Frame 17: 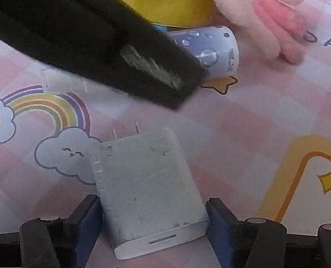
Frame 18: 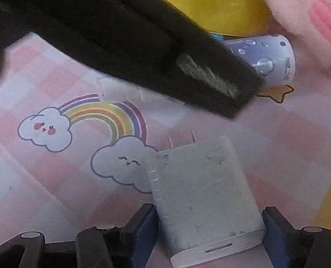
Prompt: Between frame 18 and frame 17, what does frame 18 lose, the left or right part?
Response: right

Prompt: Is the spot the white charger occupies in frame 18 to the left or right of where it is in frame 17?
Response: right

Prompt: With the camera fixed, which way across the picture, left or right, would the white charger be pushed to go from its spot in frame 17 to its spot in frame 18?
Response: right

